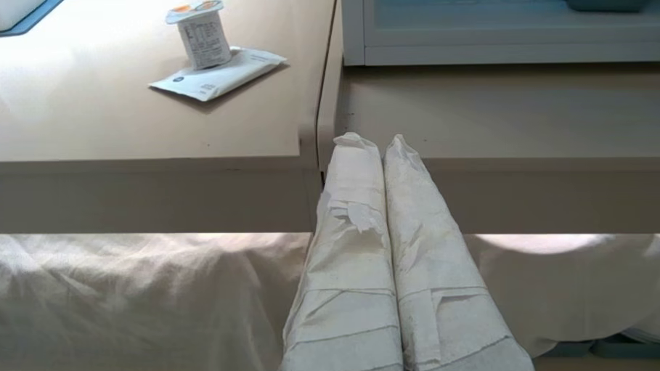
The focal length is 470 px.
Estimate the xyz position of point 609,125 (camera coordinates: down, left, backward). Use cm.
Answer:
(-5.3, -24.8, -41.3)

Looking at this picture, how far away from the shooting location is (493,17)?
1.554ft

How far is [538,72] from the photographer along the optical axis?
487 mm

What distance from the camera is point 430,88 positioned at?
0.478 meters

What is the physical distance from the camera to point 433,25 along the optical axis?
1.541 feet

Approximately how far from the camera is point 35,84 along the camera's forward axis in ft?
1.780

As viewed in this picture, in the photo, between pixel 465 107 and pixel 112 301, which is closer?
pixel 465 107

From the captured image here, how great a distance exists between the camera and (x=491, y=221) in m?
0.439

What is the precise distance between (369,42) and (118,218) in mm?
305

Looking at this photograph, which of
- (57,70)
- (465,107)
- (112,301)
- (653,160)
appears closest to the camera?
(653,160)

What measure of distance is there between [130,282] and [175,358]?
144mm

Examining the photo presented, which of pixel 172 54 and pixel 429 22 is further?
pixel 172 54

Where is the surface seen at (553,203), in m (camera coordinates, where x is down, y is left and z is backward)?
(0.016, -0.200, -0.418)

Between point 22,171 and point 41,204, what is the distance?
0.041 m

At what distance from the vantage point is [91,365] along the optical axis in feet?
2.583

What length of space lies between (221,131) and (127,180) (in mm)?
96

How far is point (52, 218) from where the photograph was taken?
0.472m
